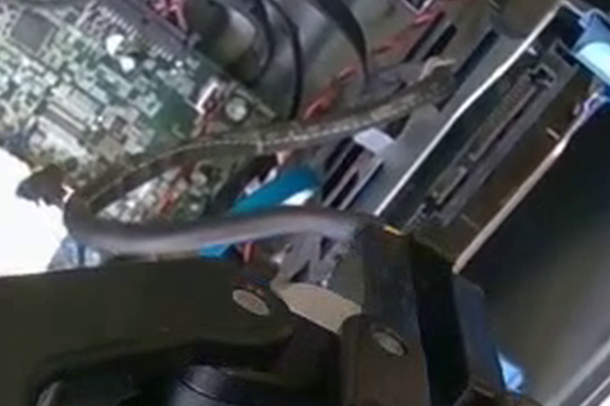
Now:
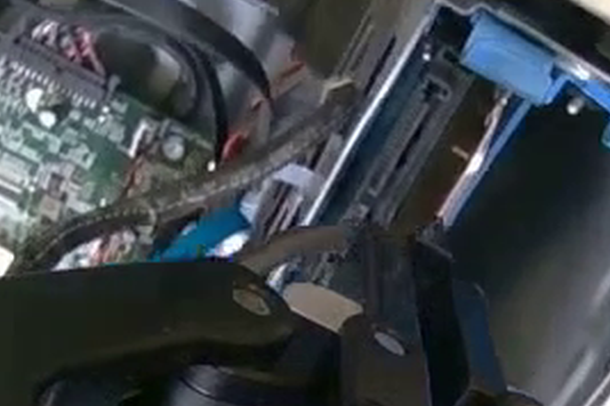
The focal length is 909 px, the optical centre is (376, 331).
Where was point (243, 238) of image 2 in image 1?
[306, 196]
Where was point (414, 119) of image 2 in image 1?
[520, 99]
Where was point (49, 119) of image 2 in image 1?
[128, 64]
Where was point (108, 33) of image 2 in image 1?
out of view
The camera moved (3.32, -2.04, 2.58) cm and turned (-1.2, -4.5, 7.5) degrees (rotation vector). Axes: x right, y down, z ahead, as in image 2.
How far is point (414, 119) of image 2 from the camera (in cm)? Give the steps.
Same point in image 1: (520, 99)
Lens distortion: small
Without the rotation = (520, 99) rotated by (1.2, 4.5, -7.5) degrees = (561, 53)
Disparity in x = 561 - 414 = 147 px
Pixels from centre = 561 - 376 = 185 px
Depth = (focal length * move right - pixels from centre * move ahead) / disparity = (909 * 3.32 - 185 * 2.58) / 147 = (3017.88 - 477.3) / 147 = 2540.58 / 147 = 17.3 cm
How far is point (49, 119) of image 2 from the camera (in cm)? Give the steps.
Same point in image 1: (128, 64)
Lens distortion: small
Without the rotation = (128, 64) rotated by (1.2, 4.5, -7.5) degrees = (169, 78)
Disparity in x = 169 - 49 = 120 px
Pixels from centre = 169 - 376 = -207 px
Depth = (focal length * move right - pixels from centre * move ahead) / disparity = (909 * 3.32 - (-207) * 2.58) / 120 = (3017.88 - (-534.06)) / 120 = 3551.94 / 120 = 29.6 cm
